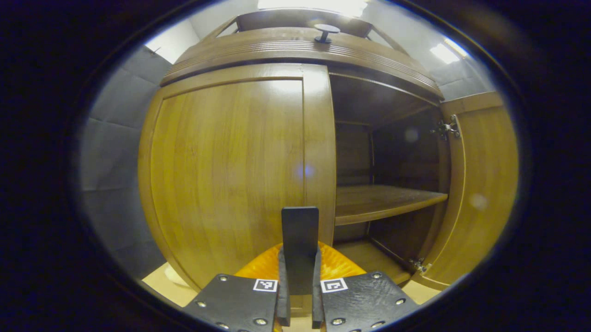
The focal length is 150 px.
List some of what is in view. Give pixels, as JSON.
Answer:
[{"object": "wooden shelf", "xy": [383, 203]}, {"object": "cabinet", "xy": [295, 46]}]

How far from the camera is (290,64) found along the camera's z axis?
0.16 meters

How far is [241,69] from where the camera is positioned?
15.5cm

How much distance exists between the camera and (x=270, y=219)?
0.15 meters

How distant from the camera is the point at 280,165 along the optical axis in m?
0.15

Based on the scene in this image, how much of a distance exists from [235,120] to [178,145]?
0.09 metres

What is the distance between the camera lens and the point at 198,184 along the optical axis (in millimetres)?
146

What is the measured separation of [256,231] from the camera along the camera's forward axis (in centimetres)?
14.7

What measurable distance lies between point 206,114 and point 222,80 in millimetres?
64

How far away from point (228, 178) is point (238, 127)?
65 millimetres

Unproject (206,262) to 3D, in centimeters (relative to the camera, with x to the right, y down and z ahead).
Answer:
(-12.5, 15.1, 14.2)

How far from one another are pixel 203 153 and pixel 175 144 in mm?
53

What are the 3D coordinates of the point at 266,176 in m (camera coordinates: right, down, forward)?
(-0.029, 0.009, 0.150)

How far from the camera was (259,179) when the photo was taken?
0.492ft

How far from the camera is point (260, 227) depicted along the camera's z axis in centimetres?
14.7
